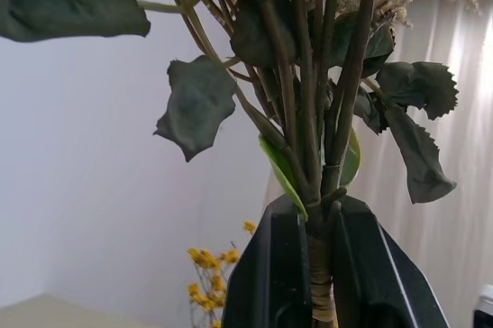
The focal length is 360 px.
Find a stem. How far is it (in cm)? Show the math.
Pixel: (268, 9)
Edge pixels: (269, 0), (296, 150)
Span in pixels = √((296 − 269)² + (150 − 0)²) = 152 px
Real span ≈ 3.6 cm
Distance = focal length × real span / span in pixels = 360 × 3.6 / 152 = 8.5 cm
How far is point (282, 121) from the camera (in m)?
0.093
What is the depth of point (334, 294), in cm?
8.2
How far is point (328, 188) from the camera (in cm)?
9.3
